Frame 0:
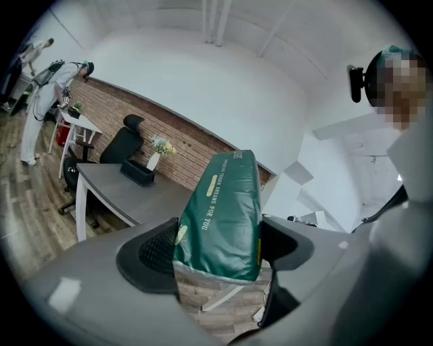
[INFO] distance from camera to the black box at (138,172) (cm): 56.3
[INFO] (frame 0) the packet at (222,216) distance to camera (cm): 8.4
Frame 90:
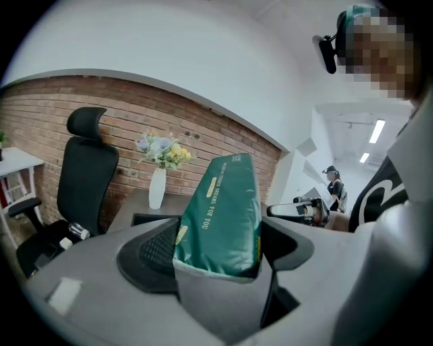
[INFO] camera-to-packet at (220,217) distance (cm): 8.4
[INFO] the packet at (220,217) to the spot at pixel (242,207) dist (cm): 2.2
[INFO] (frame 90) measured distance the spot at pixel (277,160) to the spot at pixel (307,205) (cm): 114.0
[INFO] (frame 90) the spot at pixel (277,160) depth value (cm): 116.1
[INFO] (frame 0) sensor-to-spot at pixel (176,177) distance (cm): 109.8
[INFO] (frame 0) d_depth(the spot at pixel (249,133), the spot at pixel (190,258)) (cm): 96.8
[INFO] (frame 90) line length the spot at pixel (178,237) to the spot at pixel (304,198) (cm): 29.9
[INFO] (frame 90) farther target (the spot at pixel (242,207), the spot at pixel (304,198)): spot at pixel (304,198)
